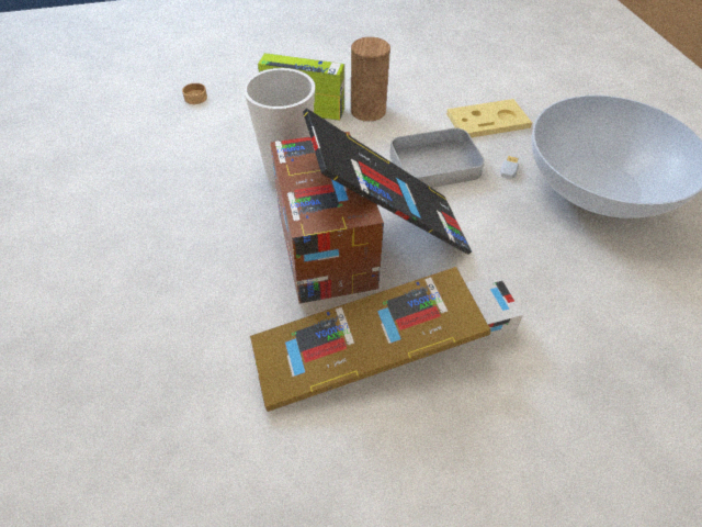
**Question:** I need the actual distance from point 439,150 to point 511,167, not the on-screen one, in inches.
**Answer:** 3 inches

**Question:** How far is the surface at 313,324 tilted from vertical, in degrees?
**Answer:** 81 degrees

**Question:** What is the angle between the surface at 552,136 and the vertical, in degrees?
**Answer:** 42 degrees

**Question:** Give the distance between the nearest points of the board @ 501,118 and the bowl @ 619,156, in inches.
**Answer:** 2 inches

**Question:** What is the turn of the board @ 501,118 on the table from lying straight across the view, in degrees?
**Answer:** 15 degrees

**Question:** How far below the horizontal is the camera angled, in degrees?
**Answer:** 50 degrees

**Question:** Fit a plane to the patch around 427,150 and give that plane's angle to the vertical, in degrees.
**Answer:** 89 degrees

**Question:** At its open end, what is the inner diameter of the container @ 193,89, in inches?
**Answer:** 1 inch

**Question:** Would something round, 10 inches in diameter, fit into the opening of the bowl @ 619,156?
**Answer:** no

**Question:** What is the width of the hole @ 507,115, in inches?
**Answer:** 1 inch

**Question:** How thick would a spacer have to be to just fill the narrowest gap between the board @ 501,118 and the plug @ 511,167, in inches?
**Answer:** 2 inches

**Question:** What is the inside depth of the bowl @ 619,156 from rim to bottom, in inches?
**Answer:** 2 inches

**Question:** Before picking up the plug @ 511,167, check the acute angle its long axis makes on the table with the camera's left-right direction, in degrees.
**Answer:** 68 degrees

